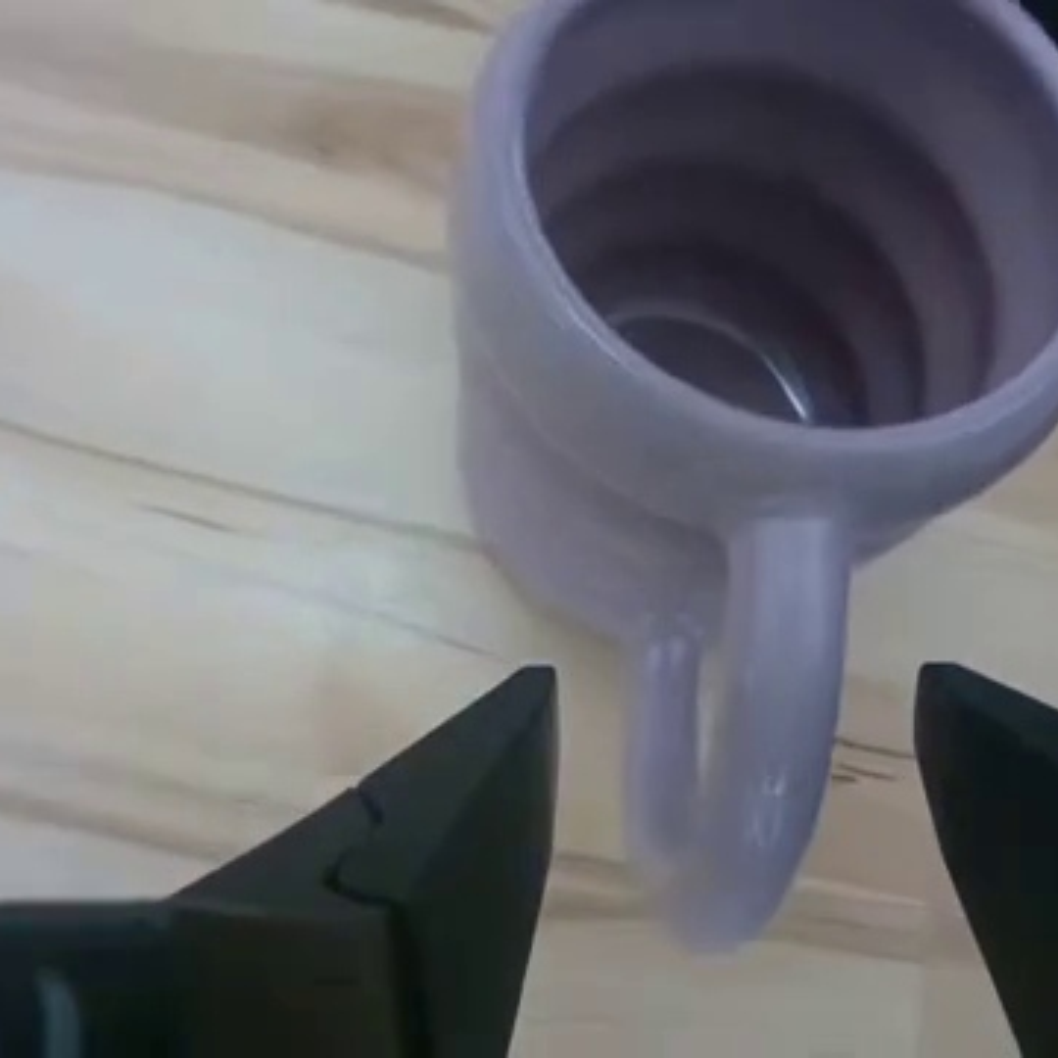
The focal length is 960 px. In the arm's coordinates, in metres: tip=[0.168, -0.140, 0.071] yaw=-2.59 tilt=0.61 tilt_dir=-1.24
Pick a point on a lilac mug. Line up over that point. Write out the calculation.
Lilac mug: pixel (777, 351)
Spot straight below the gripper: (740, 695)
Error right in the image ≈ 0.028 m
Error up in the image ≈ 0.078 m
Image right, in the arm's axes = (cos(yaw), sin(yaw)) = (cos(-2.59), sin(-2.59)) = (-0.852, -0.524)
Image up, in the arm's axes = (-sin(yaw), cos(yaw)) = (0.524, -0.852)
Move = error right * image right + error up * image up = 0.028 * (-0.852, -0.524) + 0.078 * (0.524, -0.852) = (0.017, -0.081) m
Goal = tip + move = (0.168, -0.140) + (0.017, -0.081) = (0.185, -0.221) m
Length of the move = sqrt(0.017^2 + (-0.081)^2) = 0.083 m
Lined up before the move (within 0.02 m)? 0.083 >= 0.02, so no
